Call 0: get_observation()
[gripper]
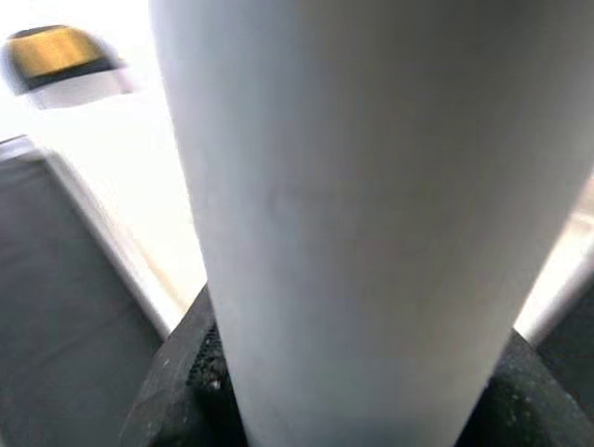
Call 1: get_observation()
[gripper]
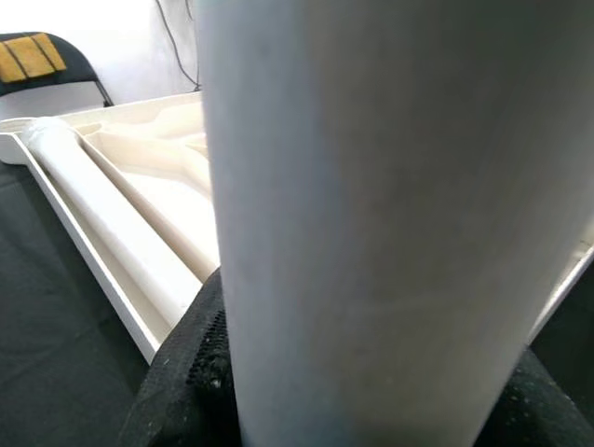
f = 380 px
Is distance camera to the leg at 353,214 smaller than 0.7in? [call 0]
no
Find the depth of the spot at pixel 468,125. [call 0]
1.4in from the camera.
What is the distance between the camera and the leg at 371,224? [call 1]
Its depth is about 1.9in.
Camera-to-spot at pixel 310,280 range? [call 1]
That's 2.1in.
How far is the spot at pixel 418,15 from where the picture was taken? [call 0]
Roughly 1.2in.
